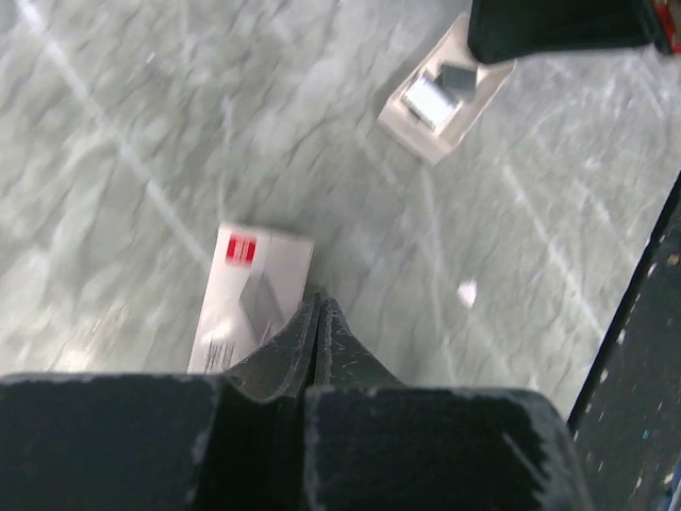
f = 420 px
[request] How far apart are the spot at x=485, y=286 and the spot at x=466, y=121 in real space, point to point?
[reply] about 0.068 m
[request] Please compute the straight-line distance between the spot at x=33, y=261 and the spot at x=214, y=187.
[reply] about 0.061 m
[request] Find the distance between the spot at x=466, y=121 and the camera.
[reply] about 0.168 m
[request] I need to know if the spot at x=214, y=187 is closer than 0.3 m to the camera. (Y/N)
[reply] Y
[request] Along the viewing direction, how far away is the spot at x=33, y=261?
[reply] about 0.129 m
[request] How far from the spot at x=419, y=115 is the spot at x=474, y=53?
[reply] about 0.033 m
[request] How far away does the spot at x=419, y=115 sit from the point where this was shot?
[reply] about 0.164 m
